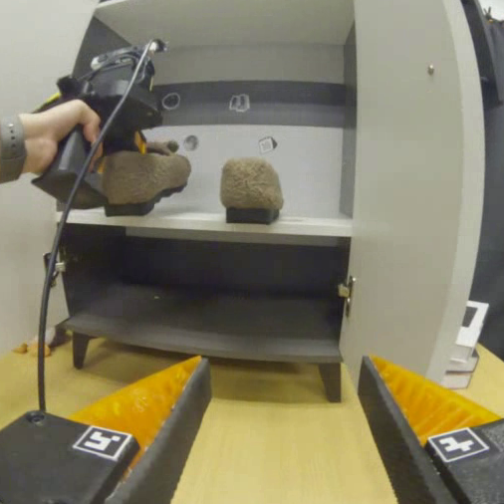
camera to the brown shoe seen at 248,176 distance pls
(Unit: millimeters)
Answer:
The brown shoe seen at 248,176 sits about 358 millimeters away.
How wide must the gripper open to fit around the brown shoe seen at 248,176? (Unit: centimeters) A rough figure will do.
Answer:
7 centimeters, roughly.
